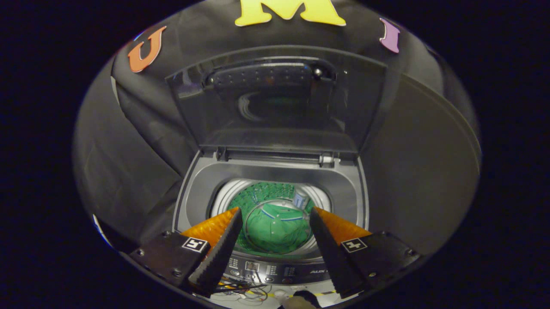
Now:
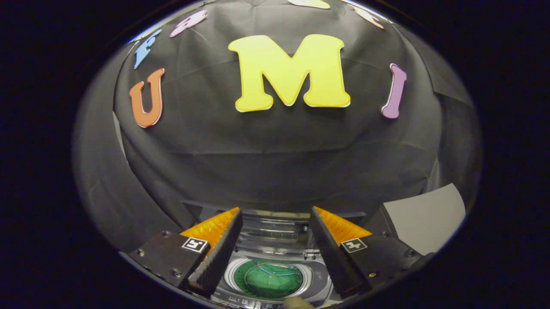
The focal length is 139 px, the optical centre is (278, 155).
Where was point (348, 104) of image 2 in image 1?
[344, 24]
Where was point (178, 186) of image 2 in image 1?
[173, 120]
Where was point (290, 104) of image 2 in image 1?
[288, 18]
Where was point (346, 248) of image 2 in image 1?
on the gripper
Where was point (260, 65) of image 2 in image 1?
out of view
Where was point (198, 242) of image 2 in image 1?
on the gripper
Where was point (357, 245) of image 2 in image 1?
on the gripper
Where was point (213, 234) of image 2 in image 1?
on the gripper
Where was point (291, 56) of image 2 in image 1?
out of view
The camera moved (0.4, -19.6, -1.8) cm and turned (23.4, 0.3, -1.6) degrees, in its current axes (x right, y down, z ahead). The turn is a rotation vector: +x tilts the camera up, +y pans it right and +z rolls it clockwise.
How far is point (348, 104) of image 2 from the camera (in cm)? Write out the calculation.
In image 1: (344, 24)
Lens distortion: too large to triangulate
Depth ≈ 37.1 cm
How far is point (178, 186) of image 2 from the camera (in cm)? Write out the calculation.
In image 1: (173, 120)
Lens distortion: too large to triangulate
Depth ≈ 61.9 cm
